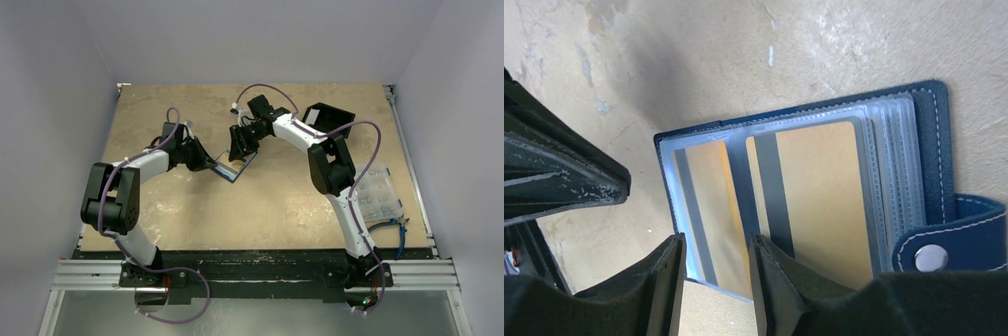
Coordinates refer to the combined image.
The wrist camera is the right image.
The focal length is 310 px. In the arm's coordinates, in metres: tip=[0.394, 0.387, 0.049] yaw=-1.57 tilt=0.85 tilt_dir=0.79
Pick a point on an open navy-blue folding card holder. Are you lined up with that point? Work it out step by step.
Open navy-blue folding card holder: pixel (933, 133)
Going straight down, the gripper lands at: (739, 214)
Offset right in the picture ≈ 0.079 m
Offset up in the picture ≈ 0.050 m
Picture right, in the arm's axes = (cos(yaw), sin(yaw)) = (cos(-1.57), sin(-1.57)) = (0.001, -1.000)
Picture up, in the arm's axes = (-sin(yaw), cos(yaw)) = (1.000, 0.001)
Move = offset right * picture right + offset up * picture up = 0.079 * (0.001, -1.000) + 0.050 * (1.000, 0.001) = (0.050, -0.079) m
New position = tip + move = (0.394, 0.387) + (0.050, -0.079) = (0.444, 0.308) m
Length of the move = sqrt(0.050^2 + (-0.079)^2) = 0.093 m
Lined up (within 0.02 m)? 0.093 >= 0.02, so no
